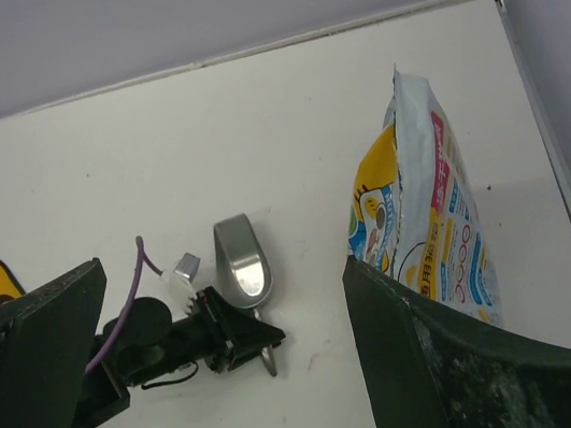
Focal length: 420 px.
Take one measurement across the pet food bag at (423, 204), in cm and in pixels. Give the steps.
Real size ~ 12.7 cm
Endpoints: (350, 226), (470, 191)
Apparent size = sqrt((470 - 350)**2 + (226 - 191)**2) = 125 px
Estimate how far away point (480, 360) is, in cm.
6.6
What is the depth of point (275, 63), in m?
0.773
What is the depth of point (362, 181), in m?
0.435
